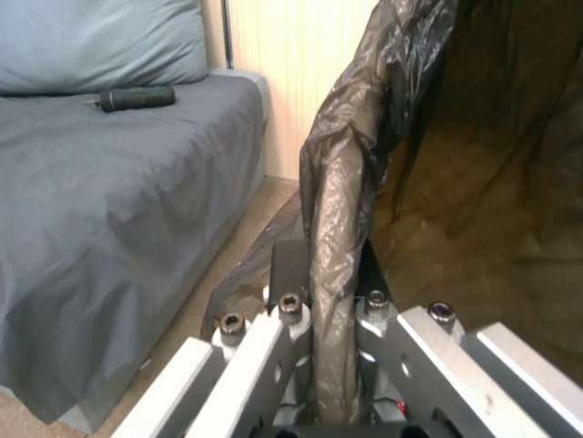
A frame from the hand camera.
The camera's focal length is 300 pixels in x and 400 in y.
what depth is the point at (x=121, y=410) at
Roughly is fine. Answer in a sentence.
The distance between the camera and the point at (x=121, y=410) comes out to 526 mm.
In this picture, how far from the camera is the point at (x=38, y=396)? Roughly is fine. Answer in a sentence.
The range from the camera to the point at (x=38, y=396) is 362 mm.
What distance separates the point at (x=86, y=328) from the point at (x=129, y=111)? Roughly is fine. Answer in a sentence.
The straight-line distance between the point at (x=86, y=328) and the point at (x=129, y=111) is 437 mm.
Let me know the depth of the point at (x=282, y=47). Roughly is fine. Answer in a sentence.
Along the camera's viewing axis, the point at (x=282, y=47) is 906 mm out.
Which one is closer up, the point at (x=86, y=328) or the point at (x=306, y=166)? Answer in a sentence.
In the comparison between the point at (x=86, y=328) and the point at (x=306, y=166), the closer to the camera is the point at (x=306, y=166).
Give an estimate of the distance between the point at (x=121, y=410) and the point at (x=282, y=47). Roughly is fine. Answer in a sentence.
The vector from the point at (x=121, y=410) to the point at (x=282, y=47) has a length of 803 mm.
Has the point at (x=129, y=111) got more than 300 mm of space between it and the camera?
yes
Estimate the camera's range to the point at (x=66, y=225). Roughly is fine. Answer in a sentence.
Relative to the camera, the point at (x=66, y=225) sits at a depth of 387 mm.
